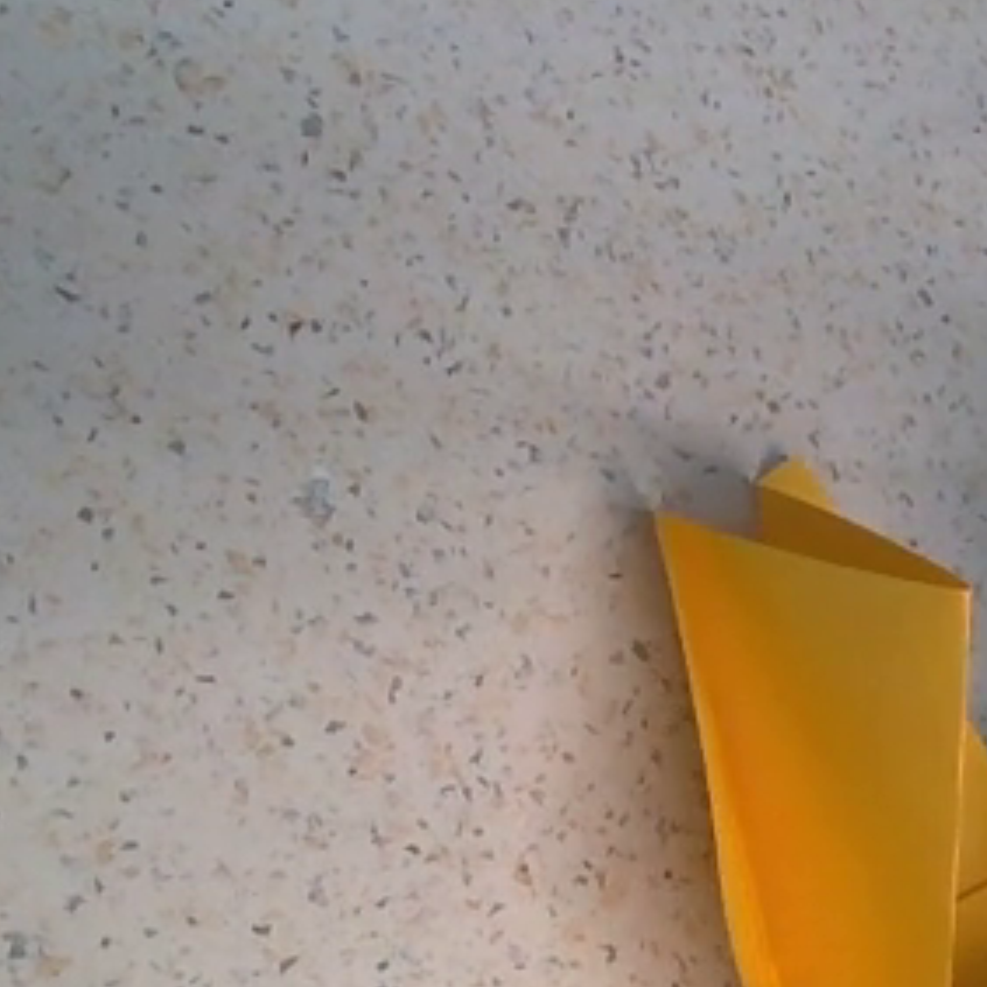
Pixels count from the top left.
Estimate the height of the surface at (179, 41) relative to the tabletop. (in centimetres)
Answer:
0.0 cm
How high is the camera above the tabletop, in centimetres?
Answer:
23.4 cm
